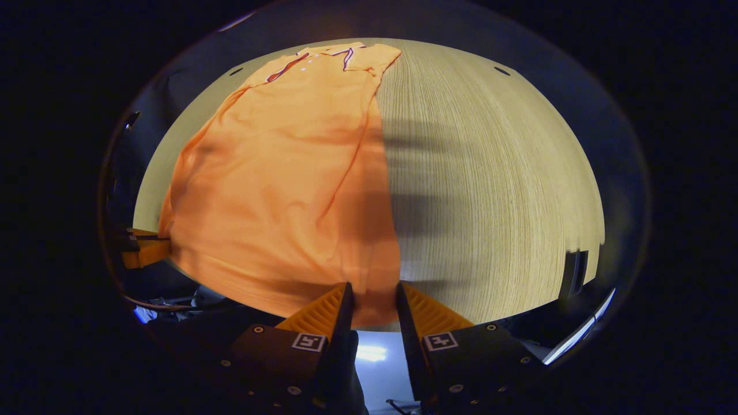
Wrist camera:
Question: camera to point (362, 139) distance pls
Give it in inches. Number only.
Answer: 6

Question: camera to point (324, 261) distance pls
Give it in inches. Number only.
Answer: 5

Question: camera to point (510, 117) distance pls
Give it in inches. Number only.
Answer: 7

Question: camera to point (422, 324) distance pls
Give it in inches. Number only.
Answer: 3

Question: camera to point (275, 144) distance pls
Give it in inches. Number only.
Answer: 6

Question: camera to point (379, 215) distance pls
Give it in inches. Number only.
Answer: 6

